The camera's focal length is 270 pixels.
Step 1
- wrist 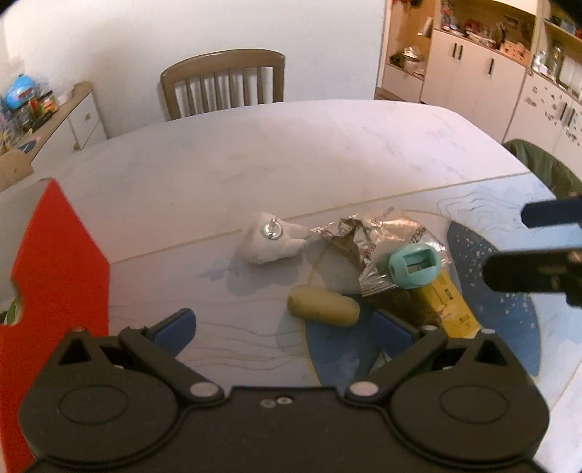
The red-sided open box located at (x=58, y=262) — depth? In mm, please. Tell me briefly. Around 129 mm.
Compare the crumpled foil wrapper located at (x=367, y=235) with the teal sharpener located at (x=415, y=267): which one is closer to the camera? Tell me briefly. Closer: the teal sharpener
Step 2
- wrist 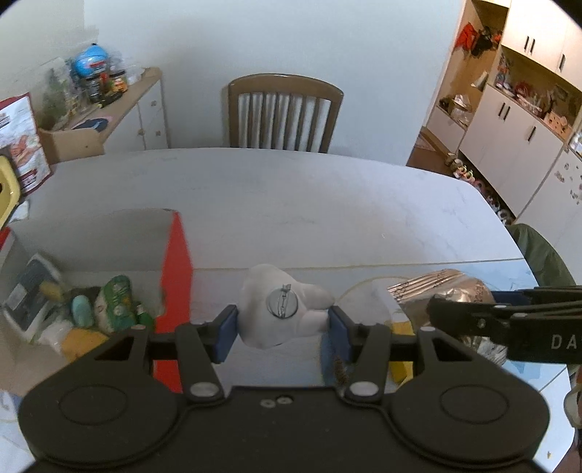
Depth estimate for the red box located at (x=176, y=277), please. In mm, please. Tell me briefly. 253 mm, roughly.
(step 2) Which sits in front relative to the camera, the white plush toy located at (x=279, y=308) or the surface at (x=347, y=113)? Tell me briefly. The white plush toy located at (x=279, y=308), by the look of it.
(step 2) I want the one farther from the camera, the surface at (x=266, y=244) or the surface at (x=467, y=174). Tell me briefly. Looks like the surface at (x=467, y=174).
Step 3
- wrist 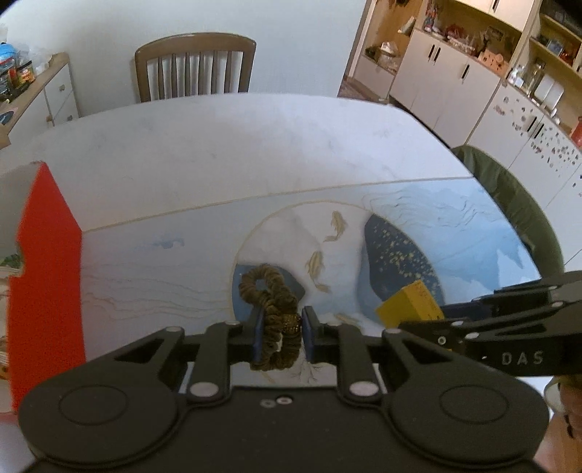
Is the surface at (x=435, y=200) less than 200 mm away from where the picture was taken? nope
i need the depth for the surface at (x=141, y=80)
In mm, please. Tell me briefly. Estimated at 720 mm.
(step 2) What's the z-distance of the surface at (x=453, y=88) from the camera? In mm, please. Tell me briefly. Roughly 2073 mm.
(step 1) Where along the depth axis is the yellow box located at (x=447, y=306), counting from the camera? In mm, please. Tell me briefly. The depth is 160 mm.
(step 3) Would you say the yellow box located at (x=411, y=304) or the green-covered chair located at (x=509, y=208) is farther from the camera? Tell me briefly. The green-covered chair is farther.
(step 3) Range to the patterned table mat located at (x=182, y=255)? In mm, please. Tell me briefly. The patterned table mat located at (x=182, y=255) sits about 252 mm away.
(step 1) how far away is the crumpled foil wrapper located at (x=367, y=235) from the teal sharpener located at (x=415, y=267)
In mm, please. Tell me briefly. Best guess: 43 mm.
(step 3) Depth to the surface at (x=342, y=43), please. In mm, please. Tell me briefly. About 987 mm.
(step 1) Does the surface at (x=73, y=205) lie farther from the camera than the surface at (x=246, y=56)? nope
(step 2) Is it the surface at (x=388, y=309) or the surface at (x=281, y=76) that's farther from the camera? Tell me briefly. The surface at (x=281, y=76), I'd say.
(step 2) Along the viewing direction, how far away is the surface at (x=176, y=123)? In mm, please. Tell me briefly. About 1036 mm.
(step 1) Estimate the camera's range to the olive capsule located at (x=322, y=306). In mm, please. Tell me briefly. It's roughly 177 mm from the lens.
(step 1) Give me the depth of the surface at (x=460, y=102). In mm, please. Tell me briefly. About 1614 mm.
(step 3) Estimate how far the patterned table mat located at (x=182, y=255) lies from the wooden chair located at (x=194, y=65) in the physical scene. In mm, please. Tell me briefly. Straight line: 926 mm.
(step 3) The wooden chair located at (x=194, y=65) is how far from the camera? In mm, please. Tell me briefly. About 814 mm from the camera.
